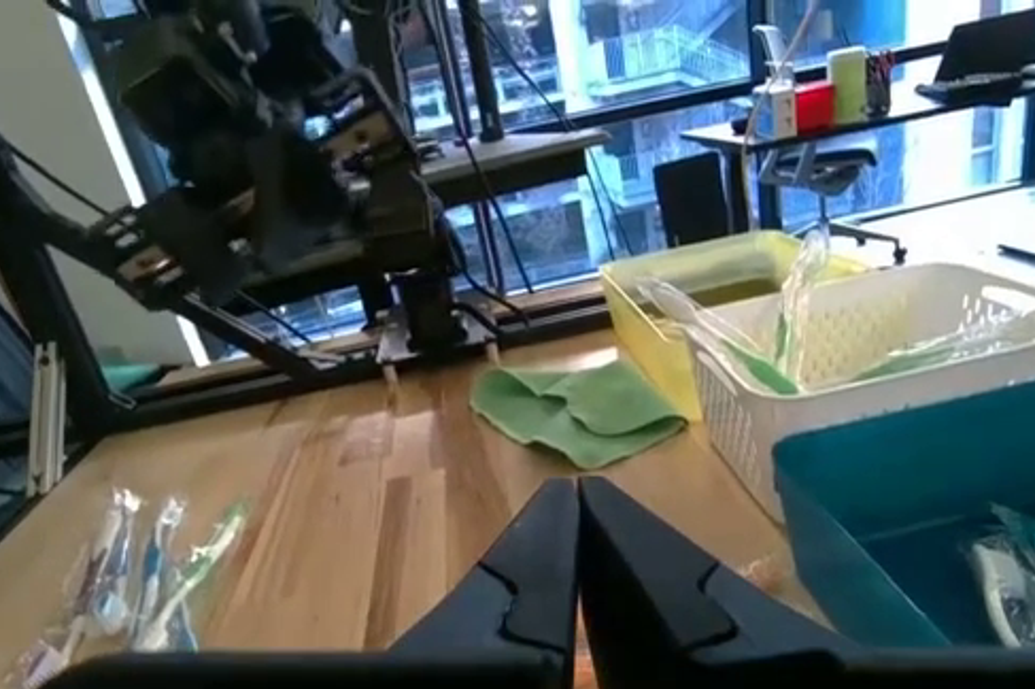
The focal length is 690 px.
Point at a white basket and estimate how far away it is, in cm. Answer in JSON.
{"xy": [885, 309], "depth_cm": 46.9}
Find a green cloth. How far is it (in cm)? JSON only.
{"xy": [594, 413], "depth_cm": 52.7}
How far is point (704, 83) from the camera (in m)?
3.649
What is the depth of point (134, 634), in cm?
38.7
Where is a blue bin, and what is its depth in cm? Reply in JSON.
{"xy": [891, 481], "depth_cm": 34.5}
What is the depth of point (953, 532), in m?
0.342
